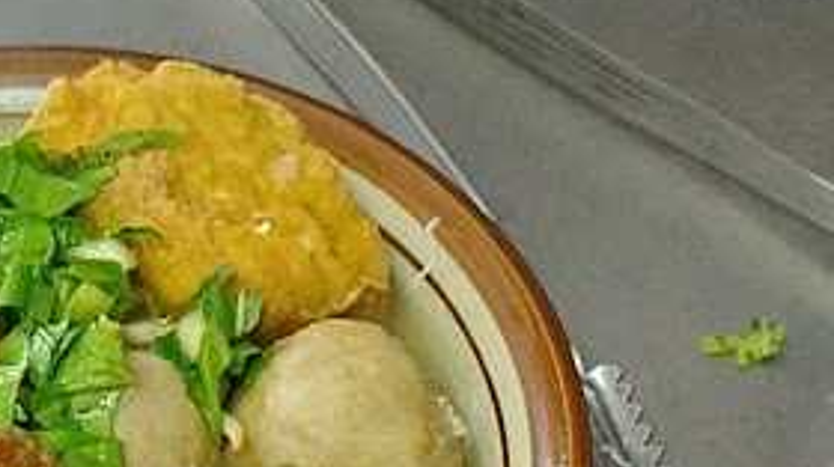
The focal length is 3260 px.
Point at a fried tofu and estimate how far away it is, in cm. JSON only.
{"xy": [221, 191], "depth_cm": 53.5}
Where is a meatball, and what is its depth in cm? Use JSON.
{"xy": [344, 441], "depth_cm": 50.8}
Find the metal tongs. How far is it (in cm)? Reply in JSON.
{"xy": [504, 22], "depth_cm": 63.5}
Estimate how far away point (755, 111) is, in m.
0.625
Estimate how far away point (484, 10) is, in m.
0.637
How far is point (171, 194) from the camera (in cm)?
53.5
